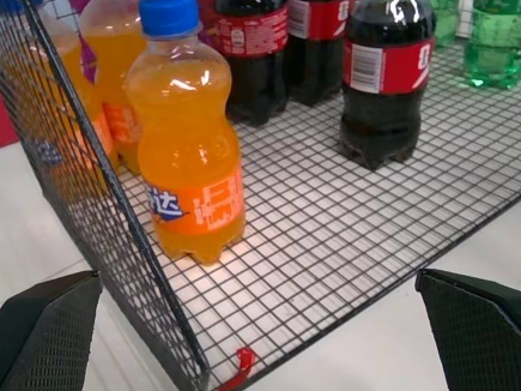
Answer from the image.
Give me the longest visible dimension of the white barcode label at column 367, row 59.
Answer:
2.9 centimeters
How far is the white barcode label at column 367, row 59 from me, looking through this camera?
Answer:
31.2 centimeters
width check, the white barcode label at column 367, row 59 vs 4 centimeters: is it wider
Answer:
no
